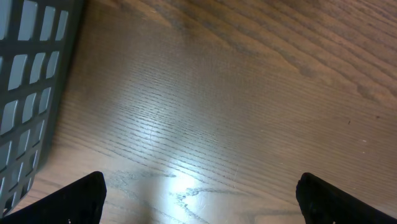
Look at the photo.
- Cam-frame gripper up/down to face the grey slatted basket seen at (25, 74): Up
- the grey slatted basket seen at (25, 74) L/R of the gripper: Left
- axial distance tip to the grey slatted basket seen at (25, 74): 7.6 centimetres
